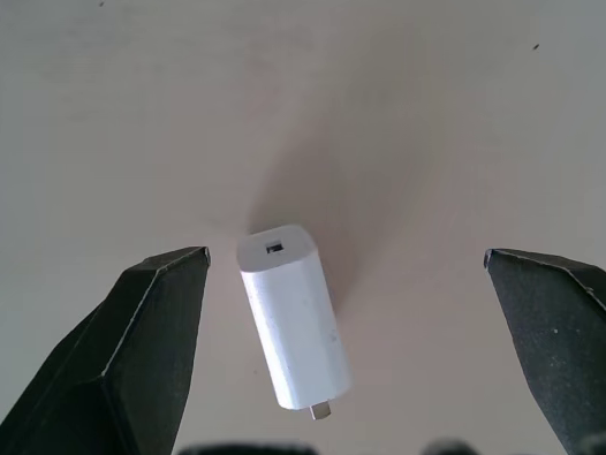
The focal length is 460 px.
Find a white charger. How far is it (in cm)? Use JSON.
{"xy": [280, 267], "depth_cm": 13.0}
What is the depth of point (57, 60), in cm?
13.2
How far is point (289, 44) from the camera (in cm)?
14.6
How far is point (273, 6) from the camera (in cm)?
14.2
